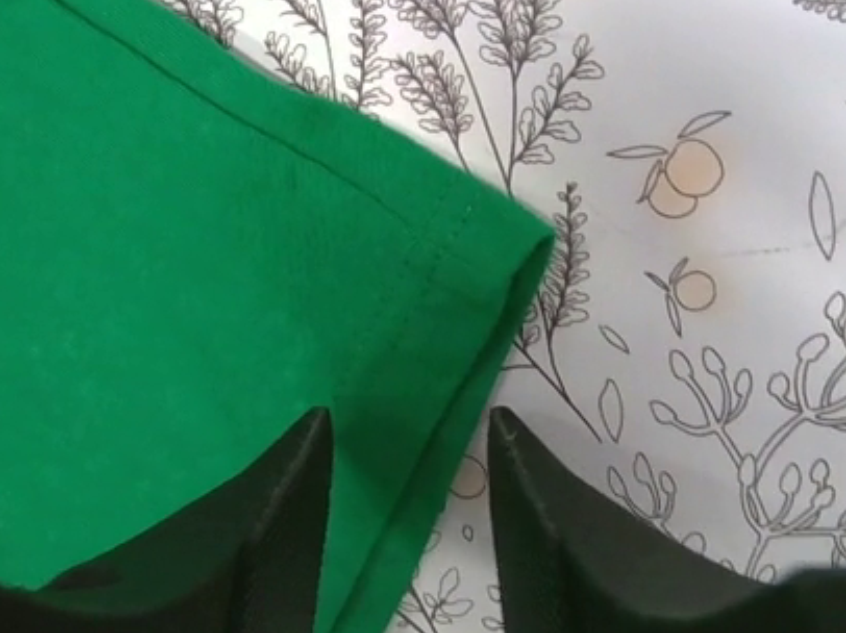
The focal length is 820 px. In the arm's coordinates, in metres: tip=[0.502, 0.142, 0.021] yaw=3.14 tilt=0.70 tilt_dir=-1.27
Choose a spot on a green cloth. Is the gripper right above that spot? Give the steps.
Green cloth: at (65, 257)
Spot straight below the gripper: (416, 414)
Offset right in the picture ≈ -0.073 m
Offset up in the picture ≈ 0.027 m
Picture right, in the arm's axes = (cos(yaw), sin(yaw)) = (cos(3.14), sin(3.14)) = (-1.000, 0.002)
Picture up, in the arm's axes = (-sin(yaw), cos(yaw)) = (-0.002, -1.000)
Move = offset right × picture right + offset up × picture up = -0.073 × (-1.000, 0.002) + 0.027 × (-0.002, -1.000) = (0.073, -0.027) m
New position = tip + move = (0.502, 0.142) + (0.073, -0.027) = (0.575, 0.115) m
Distance to move = √(0.073² + (-0.027)²) = 0.078 m
Lined up (within 0.02 m)? 0.078 ≥ 0.02, so no
